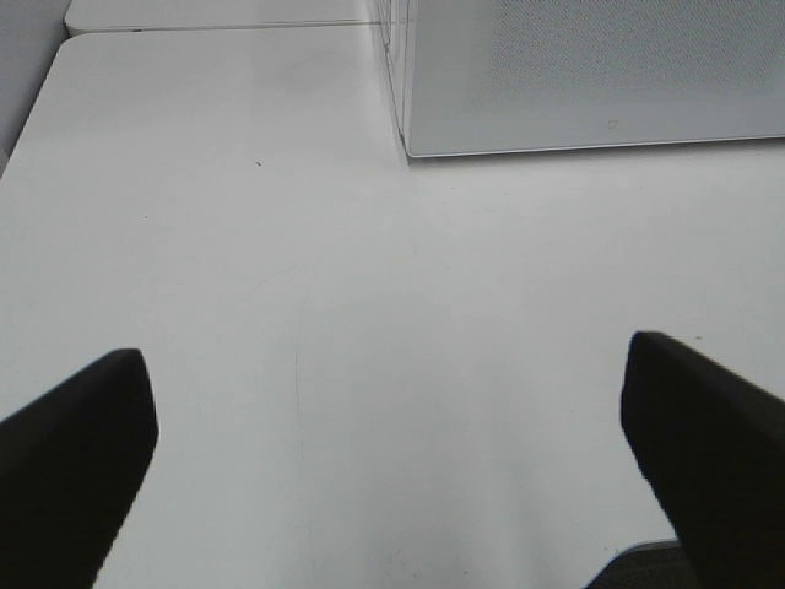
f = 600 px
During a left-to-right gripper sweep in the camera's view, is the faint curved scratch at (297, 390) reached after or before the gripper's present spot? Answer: Before.
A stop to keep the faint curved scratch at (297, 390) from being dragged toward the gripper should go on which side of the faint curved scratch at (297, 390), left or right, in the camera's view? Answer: Right.
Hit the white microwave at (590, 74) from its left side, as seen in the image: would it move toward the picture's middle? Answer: No.
